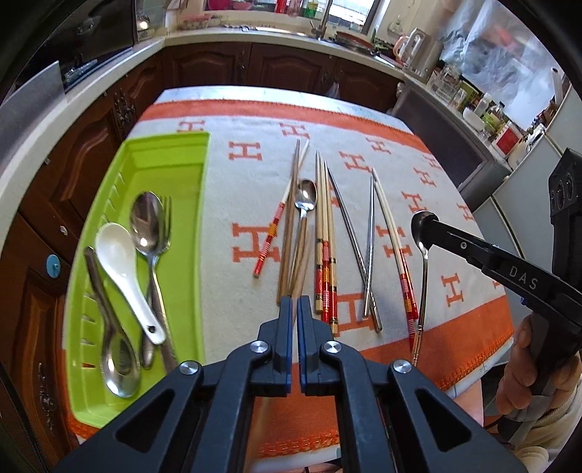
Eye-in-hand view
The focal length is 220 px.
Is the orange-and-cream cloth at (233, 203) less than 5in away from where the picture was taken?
No.
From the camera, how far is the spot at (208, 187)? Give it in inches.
9.8in.
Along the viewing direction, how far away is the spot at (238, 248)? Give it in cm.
21.8cm.
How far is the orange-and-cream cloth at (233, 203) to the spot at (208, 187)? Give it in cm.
4.0cm.
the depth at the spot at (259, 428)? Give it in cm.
13.8cm.
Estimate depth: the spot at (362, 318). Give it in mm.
207mm.
